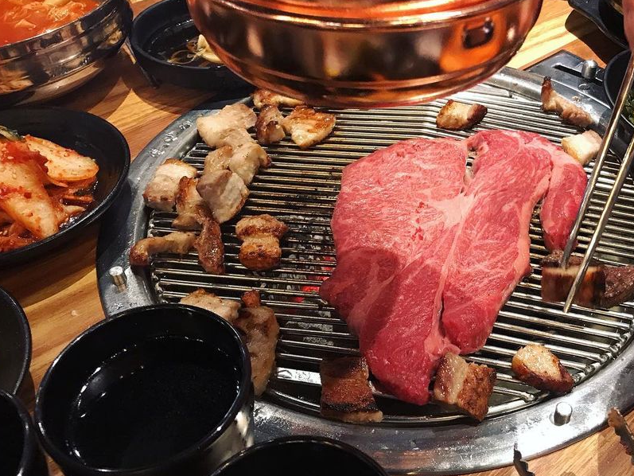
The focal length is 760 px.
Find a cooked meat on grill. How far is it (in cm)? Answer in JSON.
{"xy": [258, 338], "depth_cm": 38.3}
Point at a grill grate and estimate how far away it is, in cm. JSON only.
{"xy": [313, 260], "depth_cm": 44.8}
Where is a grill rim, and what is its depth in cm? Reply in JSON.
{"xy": [492, 430], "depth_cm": 36.3}
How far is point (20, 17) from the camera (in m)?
0.550
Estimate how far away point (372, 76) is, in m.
0.242
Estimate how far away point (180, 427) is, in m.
0.314
